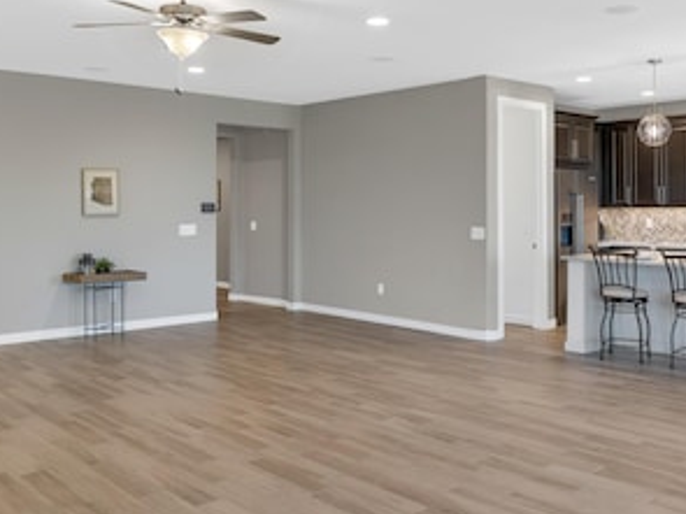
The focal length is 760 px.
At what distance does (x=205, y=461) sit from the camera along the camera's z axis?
4336 millimetres

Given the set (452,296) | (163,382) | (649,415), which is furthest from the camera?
(452,296)

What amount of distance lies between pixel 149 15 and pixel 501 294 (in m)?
4.69

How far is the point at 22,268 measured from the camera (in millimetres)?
8143

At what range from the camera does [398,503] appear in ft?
12.0

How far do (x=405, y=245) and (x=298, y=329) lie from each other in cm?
157

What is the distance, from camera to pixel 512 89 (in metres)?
8.12

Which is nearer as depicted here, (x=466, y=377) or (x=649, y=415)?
(x=649, y=415)

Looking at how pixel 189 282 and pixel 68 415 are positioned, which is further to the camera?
pixel 189 282

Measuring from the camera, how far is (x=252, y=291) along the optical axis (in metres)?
11.5

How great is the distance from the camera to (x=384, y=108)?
9061 millimetres

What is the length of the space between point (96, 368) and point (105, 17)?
9.89 ft

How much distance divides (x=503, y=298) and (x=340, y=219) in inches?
98.6

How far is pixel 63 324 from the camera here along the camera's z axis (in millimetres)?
8478

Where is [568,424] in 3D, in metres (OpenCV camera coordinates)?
(1.46, 1.07, 4.90)

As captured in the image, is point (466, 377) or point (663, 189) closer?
point (466, 377)

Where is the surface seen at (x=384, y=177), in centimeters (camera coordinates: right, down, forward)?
(52, -96, 909)

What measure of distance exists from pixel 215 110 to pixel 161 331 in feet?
9.20

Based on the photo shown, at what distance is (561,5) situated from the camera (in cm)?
511

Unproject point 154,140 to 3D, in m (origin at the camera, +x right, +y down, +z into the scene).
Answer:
(-2.20, -1.39, 9.06)

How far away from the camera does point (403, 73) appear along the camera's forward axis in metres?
7.82

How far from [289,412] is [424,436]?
41.0 inches

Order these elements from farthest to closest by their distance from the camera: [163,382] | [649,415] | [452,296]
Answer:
[452,296]
[163,382]
[649,415]
